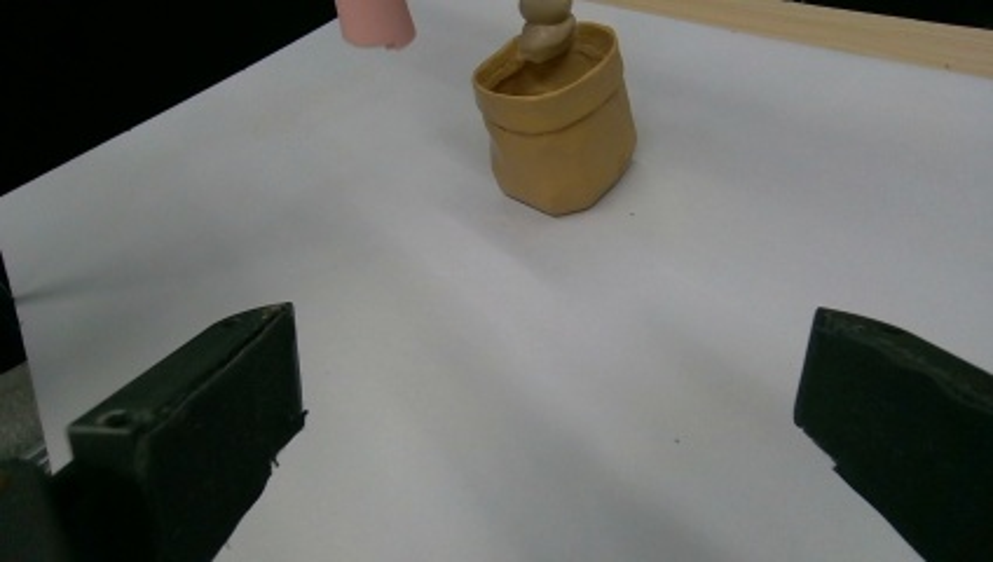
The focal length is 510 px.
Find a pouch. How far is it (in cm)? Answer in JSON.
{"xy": [558, 120], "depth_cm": 23.9}
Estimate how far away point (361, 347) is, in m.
0.260
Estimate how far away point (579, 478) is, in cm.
19.6
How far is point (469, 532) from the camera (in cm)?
19.3
